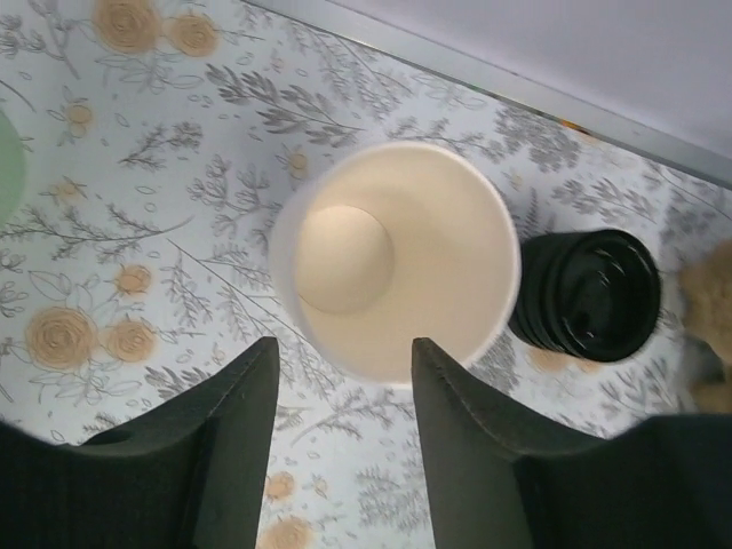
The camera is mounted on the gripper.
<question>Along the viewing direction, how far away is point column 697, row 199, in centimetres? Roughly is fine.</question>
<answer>45 centimetres</answer>
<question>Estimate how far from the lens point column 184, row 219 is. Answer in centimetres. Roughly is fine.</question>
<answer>32 centimetres</answer>
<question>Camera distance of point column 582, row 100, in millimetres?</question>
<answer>425 millimetres</answer>
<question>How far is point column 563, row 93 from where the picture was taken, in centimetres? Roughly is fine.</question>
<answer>42 centimetres</answer>
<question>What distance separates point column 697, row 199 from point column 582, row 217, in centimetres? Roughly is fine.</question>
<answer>13 centimetres</answer>
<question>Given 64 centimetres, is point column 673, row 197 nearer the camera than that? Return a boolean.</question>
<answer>True</answer>
